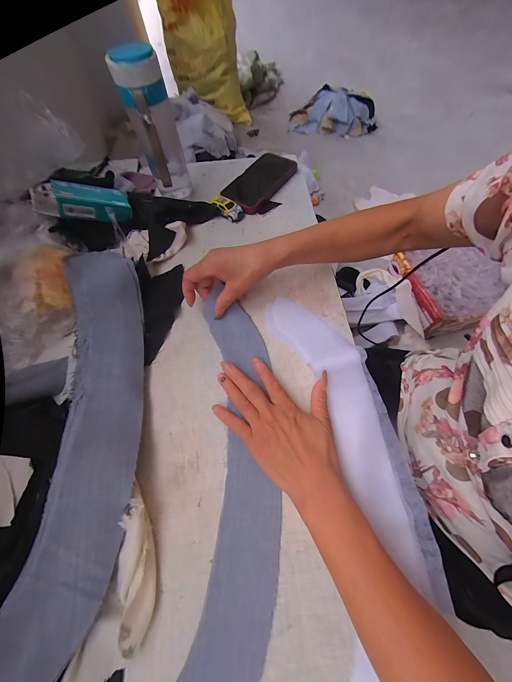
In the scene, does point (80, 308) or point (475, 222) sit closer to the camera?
point (475, 222)

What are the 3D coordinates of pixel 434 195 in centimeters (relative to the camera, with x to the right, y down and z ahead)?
(21.4, -17.3, 28.3)

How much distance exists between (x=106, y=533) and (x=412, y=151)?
1.904m

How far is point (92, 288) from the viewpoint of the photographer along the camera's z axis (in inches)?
12.74

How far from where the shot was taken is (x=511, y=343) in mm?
193

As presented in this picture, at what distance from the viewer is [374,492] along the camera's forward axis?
24.7cm

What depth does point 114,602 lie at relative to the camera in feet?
0.701

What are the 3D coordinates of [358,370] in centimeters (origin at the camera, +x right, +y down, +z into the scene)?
(12.6, 3.6, 28.9)

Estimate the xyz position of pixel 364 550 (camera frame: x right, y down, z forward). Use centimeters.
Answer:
(8.4, 16.2, 18.3)

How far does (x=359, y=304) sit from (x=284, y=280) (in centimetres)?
46.8

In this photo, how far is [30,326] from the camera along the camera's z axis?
31.7 centimetres

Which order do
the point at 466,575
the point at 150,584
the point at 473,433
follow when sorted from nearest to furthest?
1. the point at 150,584
2. the point at 473,433
3. the point at 466,575

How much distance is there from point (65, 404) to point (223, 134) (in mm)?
1377

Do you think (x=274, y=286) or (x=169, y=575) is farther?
(x=274, y=286)

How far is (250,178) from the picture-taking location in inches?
18.39

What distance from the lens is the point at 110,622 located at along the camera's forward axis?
207mm

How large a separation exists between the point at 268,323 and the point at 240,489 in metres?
0.203

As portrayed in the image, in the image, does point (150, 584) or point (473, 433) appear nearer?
point (150, 584)

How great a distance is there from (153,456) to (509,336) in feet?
1.182

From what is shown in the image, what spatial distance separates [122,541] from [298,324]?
30.3 centimetres

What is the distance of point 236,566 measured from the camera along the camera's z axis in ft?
0.729

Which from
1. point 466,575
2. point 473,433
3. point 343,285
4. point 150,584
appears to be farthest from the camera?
point 343,285

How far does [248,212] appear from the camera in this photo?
1.426ft
